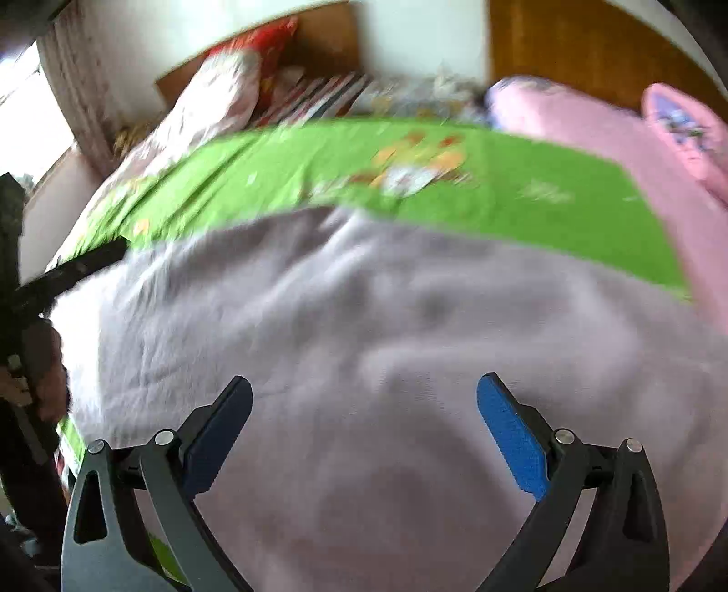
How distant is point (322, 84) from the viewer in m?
1.033

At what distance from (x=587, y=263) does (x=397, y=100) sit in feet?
3.382

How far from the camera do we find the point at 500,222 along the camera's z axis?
0.223 m

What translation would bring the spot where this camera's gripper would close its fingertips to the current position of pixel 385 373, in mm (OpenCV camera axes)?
(12, 5, 31)

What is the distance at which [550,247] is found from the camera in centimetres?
20.2

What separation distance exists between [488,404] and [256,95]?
50.06 inches

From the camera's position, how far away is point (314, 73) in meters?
1.090

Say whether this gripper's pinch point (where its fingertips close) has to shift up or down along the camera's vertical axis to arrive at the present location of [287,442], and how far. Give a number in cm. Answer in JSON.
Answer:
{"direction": "down", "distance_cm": 4.8}

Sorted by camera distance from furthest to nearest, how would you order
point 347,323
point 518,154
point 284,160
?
point 284,160
point 518,154
point 347,323

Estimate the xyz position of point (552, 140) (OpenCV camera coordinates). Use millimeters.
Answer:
(444, -382, 465)

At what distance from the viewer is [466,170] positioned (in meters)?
0.269

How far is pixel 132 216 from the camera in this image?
1.231ft

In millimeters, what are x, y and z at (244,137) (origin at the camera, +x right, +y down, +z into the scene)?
(-224, -309, 427)

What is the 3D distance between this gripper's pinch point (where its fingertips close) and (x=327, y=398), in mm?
44

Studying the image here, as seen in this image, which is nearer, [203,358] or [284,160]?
[203,358]

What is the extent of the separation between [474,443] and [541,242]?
0.176 metres

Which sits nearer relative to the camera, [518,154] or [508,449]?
[508,449]

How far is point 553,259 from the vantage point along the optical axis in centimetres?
17.1

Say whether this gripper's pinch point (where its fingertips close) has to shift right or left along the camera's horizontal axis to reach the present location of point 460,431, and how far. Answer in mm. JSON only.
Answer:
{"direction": "right", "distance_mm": 52}

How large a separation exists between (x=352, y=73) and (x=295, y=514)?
1.604 metres

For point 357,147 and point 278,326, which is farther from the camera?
point 357,147

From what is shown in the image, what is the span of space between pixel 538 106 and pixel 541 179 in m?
0.630

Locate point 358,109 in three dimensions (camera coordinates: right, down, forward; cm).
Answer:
(-1.9, -77.3, 93.4)

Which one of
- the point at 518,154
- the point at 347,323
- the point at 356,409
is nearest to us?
the point at 356,409

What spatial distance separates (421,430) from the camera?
14.1 centimetres

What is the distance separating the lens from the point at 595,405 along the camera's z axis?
0.122 meters

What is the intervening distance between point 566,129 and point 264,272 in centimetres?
79.8
